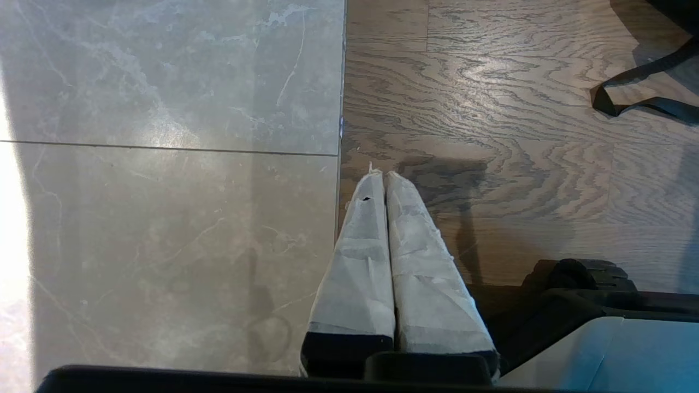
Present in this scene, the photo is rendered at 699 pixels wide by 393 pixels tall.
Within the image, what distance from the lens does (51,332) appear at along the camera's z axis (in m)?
0.62

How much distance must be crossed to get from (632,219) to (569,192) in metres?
0.11

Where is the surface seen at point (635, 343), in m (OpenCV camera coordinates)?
(0.296, 0.153, 0.373)

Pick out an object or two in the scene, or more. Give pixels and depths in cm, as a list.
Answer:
- strap [639,103]: 54.3 cm

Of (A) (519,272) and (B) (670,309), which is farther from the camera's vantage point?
(A) (519,272)

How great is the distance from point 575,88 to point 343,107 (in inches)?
14.24

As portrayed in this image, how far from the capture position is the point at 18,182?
590mm

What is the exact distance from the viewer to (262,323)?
59.1cm

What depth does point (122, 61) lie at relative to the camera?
0.56 metres

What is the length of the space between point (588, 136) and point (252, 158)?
21.06 inches

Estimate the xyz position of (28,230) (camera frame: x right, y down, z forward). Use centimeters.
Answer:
(-57.7, 5.2, 60.0)

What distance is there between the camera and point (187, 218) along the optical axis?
1.891 ft

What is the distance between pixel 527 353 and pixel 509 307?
20.3 cm

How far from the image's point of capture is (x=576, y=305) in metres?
0.39

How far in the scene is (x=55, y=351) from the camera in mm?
624

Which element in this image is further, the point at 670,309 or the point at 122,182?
the point at 122,182

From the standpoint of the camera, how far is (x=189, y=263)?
1.917ft
